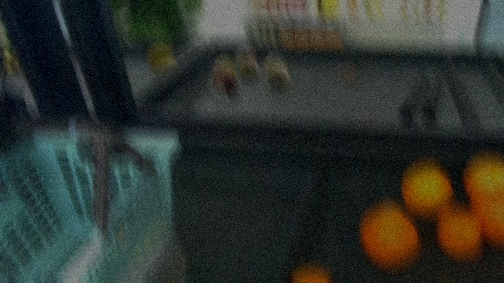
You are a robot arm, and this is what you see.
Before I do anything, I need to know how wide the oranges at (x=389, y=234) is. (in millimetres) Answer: About 95mm.
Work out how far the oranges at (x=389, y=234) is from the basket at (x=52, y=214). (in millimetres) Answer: About 618mm.
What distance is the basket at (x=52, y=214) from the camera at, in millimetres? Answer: About 722mm.
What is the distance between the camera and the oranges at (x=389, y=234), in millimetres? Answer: About 629mm.
